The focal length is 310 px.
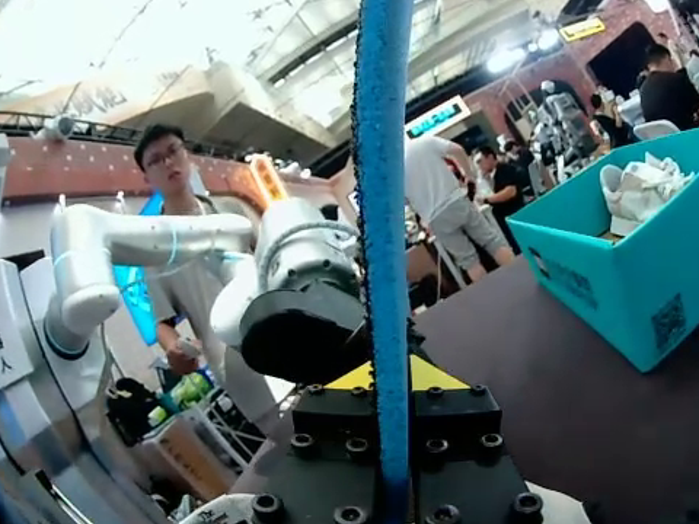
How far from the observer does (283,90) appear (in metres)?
5.74

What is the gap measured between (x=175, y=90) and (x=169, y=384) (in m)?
4.46

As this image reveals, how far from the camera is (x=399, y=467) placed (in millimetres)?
63

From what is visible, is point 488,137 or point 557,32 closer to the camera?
point 557,32

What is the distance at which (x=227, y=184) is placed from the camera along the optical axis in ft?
14.91

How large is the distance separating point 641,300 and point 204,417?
2.16 metres

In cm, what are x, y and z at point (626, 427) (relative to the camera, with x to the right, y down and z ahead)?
(21.5, 14.3, 14.3)

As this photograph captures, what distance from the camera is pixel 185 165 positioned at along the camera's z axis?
89.2 centimetres

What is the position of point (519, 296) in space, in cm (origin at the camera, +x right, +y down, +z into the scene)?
(31.6, 6.9, 51.2)

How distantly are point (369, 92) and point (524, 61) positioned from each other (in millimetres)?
7539

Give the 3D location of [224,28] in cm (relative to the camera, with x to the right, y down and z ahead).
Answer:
(-231.0, -381.5, 375.3)

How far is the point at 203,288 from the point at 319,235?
27.04 inches

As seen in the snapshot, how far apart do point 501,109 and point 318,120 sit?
4377 mm

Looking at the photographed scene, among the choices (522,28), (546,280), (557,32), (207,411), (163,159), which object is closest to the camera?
(546,280)

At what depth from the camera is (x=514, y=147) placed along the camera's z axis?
419.9cm

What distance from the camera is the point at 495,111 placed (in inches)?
227.70

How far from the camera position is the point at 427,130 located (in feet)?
22.06

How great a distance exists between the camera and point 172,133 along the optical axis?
834 mm

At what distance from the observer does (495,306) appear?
0.55 meters

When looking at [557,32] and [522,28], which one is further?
[522,28]

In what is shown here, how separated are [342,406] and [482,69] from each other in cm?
792.5

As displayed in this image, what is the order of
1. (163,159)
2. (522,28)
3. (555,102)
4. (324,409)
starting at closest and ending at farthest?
(324,409), (163,159), (555,102), (522,28)

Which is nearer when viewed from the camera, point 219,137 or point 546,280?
point 546,280
